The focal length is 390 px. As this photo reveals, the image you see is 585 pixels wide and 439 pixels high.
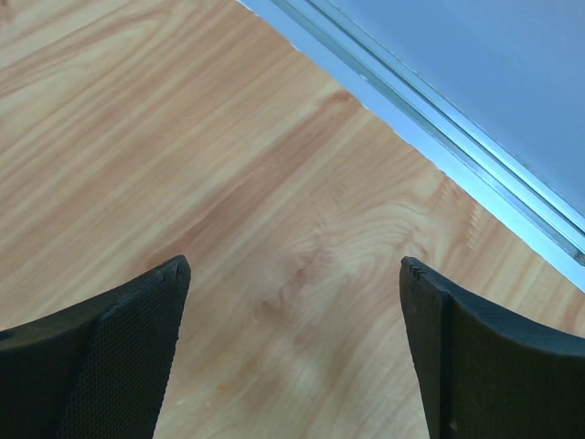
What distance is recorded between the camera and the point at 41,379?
6.9 centimetres

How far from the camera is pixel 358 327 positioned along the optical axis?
19.5 centimetres

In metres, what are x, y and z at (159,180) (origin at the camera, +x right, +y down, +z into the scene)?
(-0.069, -0.020, 0.206)

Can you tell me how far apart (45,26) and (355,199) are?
0.20 metres

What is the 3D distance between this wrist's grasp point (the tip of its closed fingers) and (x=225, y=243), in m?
0.06

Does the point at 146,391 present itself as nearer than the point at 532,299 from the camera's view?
Yes

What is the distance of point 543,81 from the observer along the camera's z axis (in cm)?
23.1

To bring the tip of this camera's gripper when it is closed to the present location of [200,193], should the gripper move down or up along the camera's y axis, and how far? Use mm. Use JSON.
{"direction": "up", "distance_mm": 32}

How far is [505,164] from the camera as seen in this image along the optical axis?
0.26 metres

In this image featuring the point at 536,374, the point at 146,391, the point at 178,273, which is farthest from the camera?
the point at 178,273

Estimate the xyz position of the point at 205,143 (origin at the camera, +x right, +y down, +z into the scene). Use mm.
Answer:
(-47, -41, 214)

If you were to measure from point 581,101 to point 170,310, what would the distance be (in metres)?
0.25

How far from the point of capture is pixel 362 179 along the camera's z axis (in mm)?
218

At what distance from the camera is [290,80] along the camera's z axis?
0.23 m

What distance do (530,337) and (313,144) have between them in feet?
0.54

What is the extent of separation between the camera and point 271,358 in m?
0.19

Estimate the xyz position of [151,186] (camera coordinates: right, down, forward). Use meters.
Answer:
(-0.072, -0.017, 0.205)

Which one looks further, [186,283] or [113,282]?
[113,282]

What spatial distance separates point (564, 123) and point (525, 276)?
0.11 metres

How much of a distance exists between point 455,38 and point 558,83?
69mm

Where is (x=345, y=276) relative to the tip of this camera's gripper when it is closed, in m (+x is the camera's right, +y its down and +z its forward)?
(0.026, 0.011, 0.052)

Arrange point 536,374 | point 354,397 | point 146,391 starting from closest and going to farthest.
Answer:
1. point 536,374
2. point 146,391
3. point 354,397

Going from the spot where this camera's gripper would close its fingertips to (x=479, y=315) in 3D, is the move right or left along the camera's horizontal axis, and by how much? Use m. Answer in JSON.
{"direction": "right", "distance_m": 0.042}

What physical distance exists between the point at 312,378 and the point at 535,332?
12.7cm

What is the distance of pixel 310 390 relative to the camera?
18.4cm

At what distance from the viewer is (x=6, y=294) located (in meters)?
0.18

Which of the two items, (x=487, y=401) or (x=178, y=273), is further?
(x=178, y=273)
